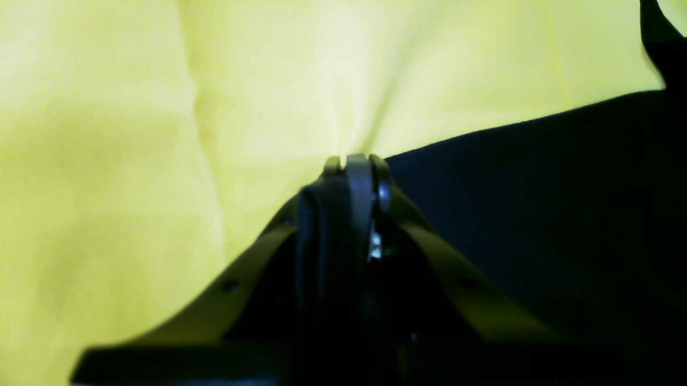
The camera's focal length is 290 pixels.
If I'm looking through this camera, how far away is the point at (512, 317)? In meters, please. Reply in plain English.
I'd estimate 0.059m.
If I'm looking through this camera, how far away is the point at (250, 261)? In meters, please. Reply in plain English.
I'd estimate 0.075m.
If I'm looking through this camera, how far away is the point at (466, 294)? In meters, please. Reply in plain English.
I'd estimate 0.065m.
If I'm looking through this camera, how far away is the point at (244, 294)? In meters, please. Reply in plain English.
I'd estimate 0.064m.
